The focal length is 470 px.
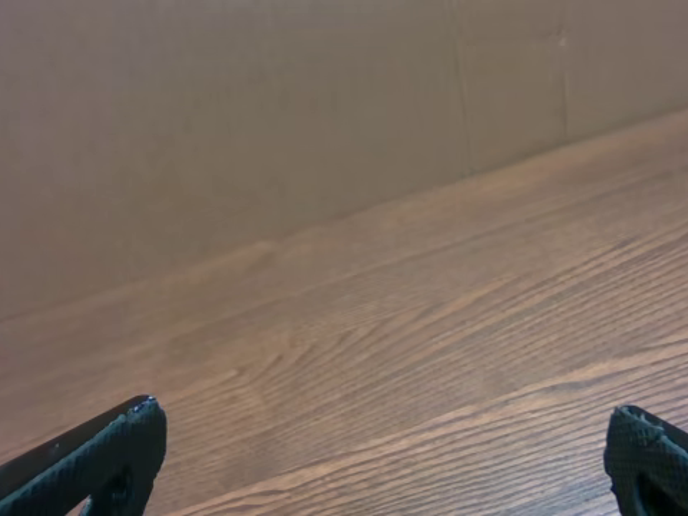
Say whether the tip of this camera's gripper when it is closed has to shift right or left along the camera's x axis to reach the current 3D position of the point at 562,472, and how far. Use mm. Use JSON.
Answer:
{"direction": "right", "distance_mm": 111}

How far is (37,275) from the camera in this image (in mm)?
608

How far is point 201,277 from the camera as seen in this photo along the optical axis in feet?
1.930

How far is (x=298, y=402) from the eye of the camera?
35.2 cm

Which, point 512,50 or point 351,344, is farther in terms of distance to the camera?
point 512,50

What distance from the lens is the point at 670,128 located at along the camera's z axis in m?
0.572

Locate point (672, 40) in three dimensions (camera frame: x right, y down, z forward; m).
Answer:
(0.440, -0.291, 0.578)

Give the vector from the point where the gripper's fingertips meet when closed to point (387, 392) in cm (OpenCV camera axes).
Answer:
(2.4, 6.2, 23.8)

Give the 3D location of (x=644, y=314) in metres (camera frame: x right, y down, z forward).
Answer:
(0.219, 0.041, 0.318)

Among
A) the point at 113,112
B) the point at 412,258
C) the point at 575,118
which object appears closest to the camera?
the point at 412,258

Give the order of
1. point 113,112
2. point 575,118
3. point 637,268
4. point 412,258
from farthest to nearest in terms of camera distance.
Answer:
point 575,118 → point 113,112 → point 412,258 → point 637,268

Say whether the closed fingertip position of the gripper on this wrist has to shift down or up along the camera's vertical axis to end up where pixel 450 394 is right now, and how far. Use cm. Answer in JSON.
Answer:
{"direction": "down", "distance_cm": 6.0}

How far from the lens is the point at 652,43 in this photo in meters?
0.577

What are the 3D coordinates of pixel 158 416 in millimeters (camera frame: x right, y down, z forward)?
(-38, 32, 99)

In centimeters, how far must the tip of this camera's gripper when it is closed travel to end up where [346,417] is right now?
24.1

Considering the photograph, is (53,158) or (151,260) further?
(151,260)

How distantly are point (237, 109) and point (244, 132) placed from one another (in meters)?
0.027

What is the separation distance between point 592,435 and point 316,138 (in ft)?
1.445

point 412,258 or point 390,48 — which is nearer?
point 412,258

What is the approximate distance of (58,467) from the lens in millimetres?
70

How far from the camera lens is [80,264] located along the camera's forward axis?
610mm

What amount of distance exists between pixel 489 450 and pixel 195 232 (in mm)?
461

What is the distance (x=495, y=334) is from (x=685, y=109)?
52.7cm

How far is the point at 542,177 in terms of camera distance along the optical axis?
55.5cm

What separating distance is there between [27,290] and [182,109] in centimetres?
30.7

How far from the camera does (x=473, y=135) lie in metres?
0.599

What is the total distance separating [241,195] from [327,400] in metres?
0.331
